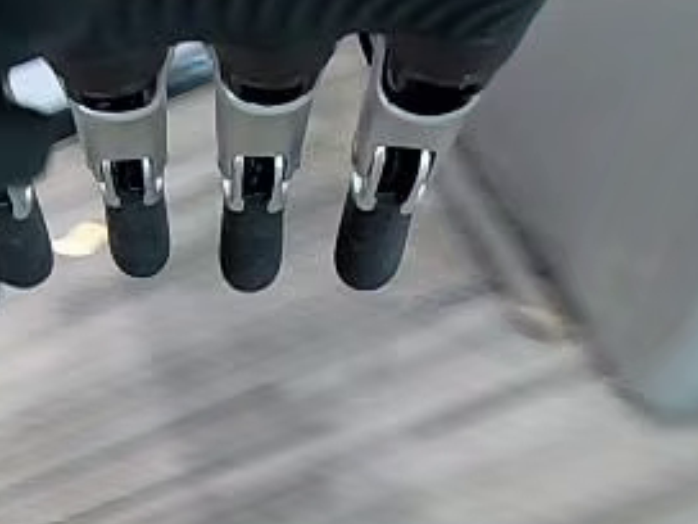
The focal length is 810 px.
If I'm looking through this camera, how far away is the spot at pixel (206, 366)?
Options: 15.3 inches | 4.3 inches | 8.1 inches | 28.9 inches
28.9 inches

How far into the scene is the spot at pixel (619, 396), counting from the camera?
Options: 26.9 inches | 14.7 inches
26.9 inches

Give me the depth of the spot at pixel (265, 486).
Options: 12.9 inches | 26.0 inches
26.0 inches

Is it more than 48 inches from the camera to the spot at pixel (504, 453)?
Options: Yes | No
No

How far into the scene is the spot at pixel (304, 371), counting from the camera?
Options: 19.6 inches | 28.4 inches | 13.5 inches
28.4 inches

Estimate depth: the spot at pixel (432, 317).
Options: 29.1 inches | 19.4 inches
29.1 inches

